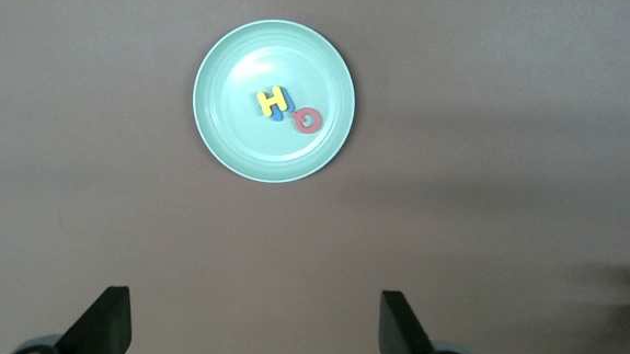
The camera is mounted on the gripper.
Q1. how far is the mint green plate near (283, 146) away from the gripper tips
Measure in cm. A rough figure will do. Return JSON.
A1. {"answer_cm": 39}

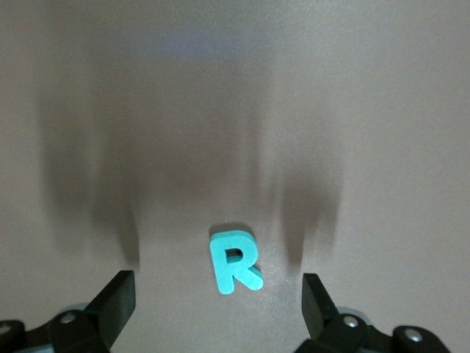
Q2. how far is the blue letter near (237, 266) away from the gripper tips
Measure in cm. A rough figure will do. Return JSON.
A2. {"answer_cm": 2}

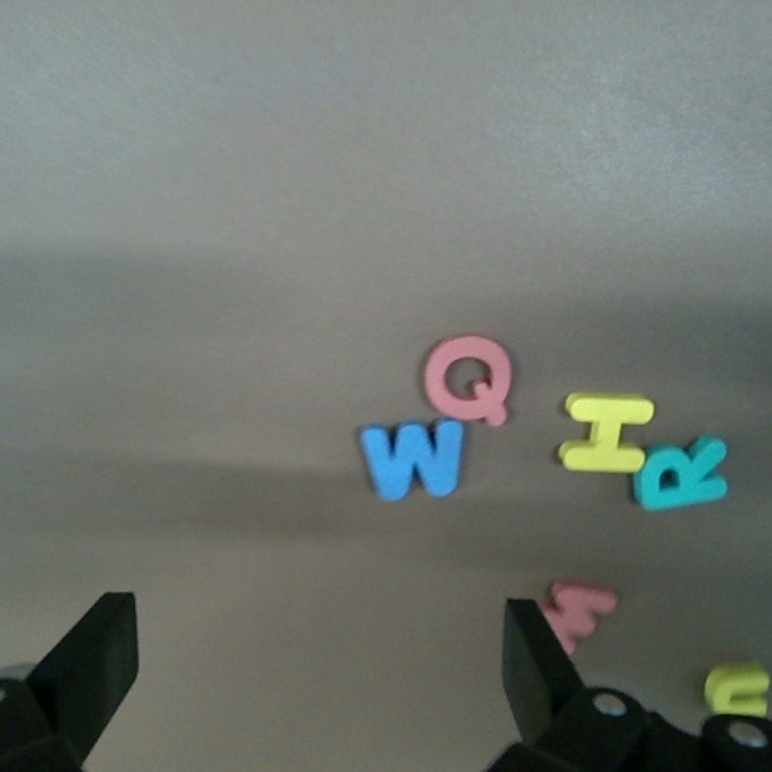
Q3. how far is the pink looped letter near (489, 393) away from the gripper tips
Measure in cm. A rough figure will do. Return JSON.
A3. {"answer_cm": 11}

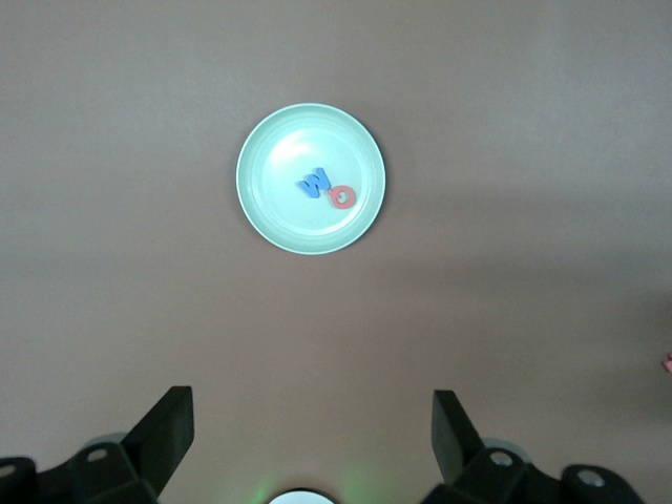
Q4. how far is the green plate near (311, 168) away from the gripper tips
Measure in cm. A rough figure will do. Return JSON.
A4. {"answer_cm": 43}

